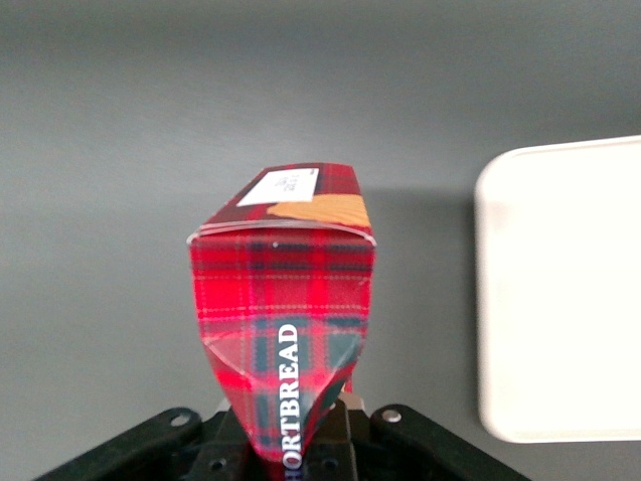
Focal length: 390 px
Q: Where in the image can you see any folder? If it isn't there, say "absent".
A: absent
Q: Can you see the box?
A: Yep
